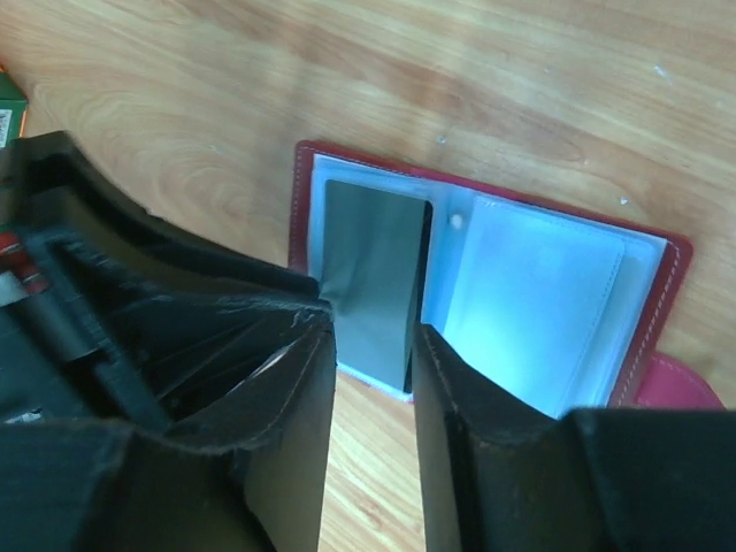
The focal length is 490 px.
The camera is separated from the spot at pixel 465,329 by 20 cm.
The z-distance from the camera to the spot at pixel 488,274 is 18 cm.
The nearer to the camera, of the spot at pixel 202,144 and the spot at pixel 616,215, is the spot at pixel 616,215.
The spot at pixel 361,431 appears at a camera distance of 25 cm.
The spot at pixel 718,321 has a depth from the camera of 16 cm.
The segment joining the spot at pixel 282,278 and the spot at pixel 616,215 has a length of 13 cm.
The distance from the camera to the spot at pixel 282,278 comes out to 21 cm.
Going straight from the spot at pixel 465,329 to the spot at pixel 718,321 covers 8 cm.
